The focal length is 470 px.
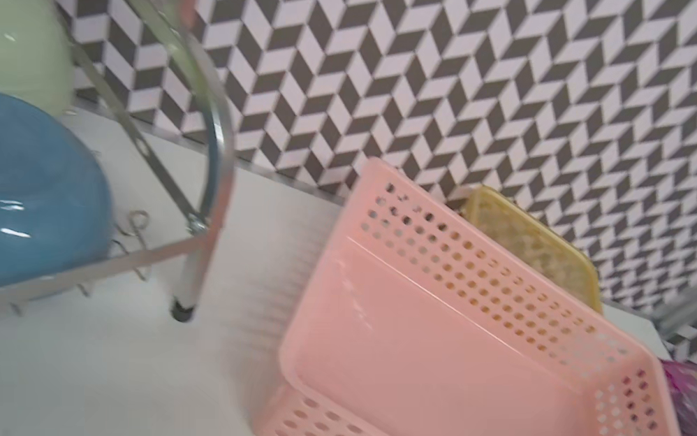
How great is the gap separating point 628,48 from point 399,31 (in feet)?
0.742

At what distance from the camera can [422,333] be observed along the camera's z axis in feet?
1.524

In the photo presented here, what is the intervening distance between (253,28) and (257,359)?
11.02 inches

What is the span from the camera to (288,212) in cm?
47.5

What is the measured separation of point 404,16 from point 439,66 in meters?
0.062

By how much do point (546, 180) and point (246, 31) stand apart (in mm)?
384

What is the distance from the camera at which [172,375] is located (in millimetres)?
292

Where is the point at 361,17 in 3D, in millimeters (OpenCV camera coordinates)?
(7, -163, 461)

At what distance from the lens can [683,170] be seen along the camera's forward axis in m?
0.637

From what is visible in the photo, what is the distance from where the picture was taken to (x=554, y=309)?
48.6 cm

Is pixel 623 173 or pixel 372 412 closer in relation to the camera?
pixel 372 412

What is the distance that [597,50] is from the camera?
0.521m

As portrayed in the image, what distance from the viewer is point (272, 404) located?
272 mm

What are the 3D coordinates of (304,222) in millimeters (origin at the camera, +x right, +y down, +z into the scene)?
(-46, 7, 480)

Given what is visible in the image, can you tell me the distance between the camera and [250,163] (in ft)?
1.731

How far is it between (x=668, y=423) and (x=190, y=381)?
403mm

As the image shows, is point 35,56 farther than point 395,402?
No

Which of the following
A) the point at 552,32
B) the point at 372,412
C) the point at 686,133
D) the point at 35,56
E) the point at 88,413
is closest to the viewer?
the point at 88,413

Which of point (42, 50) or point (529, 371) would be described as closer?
point (42, 50)

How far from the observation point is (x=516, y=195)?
0.622 meters

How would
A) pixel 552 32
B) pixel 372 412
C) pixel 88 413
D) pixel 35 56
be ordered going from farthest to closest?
pixel 552 32 → pixel 372 412 → pixel 35 56 → pixel 88 413

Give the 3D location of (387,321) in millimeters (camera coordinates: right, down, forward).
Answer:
(36, 95, 450)

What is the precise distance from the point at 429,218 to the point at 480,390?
0.164 metres
